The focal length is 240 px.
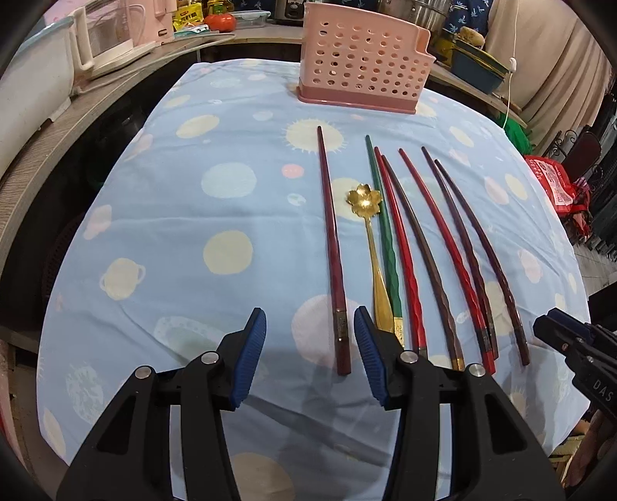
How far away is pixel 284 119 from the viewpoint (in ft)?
0.805

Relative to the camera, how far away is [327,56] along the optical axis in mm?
221

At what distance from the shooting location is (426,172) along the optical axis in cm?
22.4

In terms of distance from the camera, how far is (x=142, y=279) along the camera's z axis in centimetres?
13.8

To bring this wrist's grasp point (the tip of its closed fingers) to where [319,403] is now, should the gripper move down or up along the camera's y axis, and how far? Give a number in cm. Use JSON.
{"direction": "down", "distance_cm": 5.2}

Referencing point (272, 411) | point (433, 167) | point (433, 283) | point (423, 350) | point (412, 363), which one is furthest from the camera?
point (433, 167)

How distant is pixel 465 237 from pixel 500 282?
57 millimetres

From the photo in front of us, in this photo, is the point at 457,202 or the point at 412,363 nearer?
the point at 412,363

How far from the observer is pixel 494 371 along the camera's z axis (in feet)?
0.401

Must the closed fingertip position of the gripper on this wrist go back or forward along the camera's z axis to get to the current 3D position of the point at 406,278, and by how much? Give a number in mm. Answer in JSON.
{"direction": "forward", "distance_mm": 29}

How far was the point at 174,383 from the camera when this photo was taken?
6.6 cm

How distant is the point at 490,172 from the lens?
10.01 inches

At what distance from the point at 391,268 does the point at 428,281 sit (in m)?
0.033

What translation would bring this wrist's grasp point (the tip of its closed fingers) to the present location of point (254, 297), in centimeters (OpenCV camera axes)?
(-3.3, -0.6, 1.2)

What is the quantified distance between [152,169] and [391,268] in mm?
236

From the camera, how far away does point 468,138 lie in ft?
0.974

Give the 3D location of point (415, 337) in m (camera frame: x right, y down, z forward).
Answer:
(0.070, 0.057, 0.137)

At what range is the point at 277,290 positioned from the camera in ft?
0.480

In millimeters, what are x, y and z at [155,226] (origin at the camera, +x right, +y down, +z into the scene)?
(-122, -19, 160)

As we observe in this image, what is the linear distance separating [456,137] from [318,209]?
0.284m

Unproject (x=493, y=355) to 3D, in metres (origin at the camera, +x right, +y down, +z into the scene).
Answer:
(0.143, 0.083, 0.129)

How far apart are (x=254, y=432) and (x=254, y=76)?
0.458 metres

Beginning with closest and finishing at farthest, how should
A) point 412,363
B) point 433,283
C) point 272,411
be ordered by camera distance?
point 412,363 → point 272,411 → point 433,283

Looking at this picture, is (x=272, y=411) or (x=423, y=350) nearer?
(x=272, y=411)

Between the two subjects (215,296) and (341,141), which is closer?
(215,296)

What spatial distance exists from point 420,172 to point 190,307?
0.243m

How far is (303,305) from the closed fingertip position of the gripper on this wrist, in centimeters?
1.3
